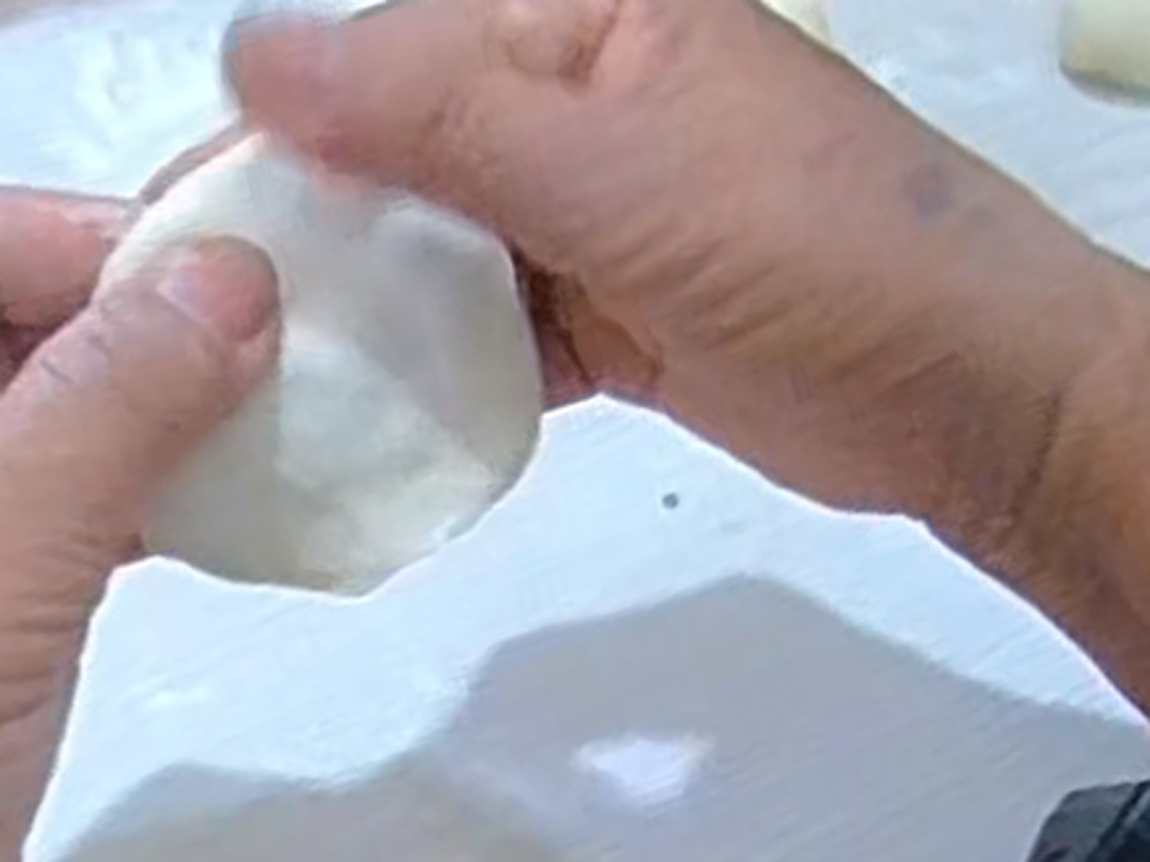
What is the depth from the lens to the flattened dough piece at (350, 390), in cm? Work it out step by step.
Edge pixels: (260, 135), (260, 587)
Physical size across the line of sight ≈ 6.5 cm
Size in the image = 587 - 135 = 452 px
Focal length ≈ 1900 px
Distance = focal length × physical size / size in the image = 1900 × 6.5 / 452 = 27.3 cm
